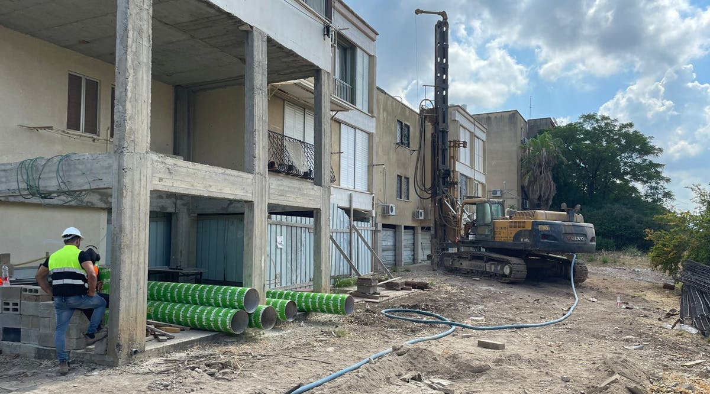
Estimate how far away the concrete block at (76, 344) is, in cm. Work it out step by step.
Edge pixels: (65, 344), (85, 343)
Real size ≈ 28.0 cm
Size in the image = √((85 − 65)² + (344 − 343)²) = 20 px
Focal length ≈ 550 px
Depth = focal length × real size ÷ size in the image = 550 × 28.0 ÷ 20 = 770.0 cm
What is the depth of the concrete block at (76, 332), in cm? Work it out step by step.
Edge pixels: (67, 331), (86, 331)
Real size ≈ 26.5 cm
Size in the image = 86 − 67 = 19 px
Depth = focal length × real size ÷ size in the image = 550 × 26.5 ÷ 19 = 767.1 cm
